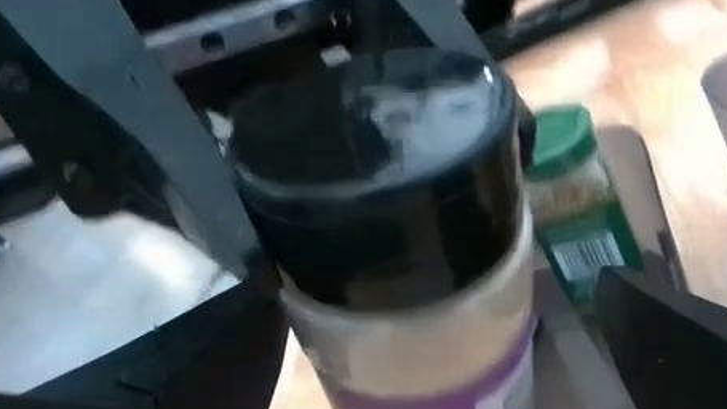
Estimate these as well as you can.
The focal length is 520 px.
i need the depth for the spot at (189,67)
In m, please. 0.134 m
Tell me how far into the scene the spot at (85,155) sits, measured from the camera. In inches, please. 4.7 in
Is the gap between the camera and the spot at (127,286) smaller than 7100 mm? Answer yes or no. Yes
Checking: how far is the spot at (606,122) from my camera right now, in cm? 40.3 cm
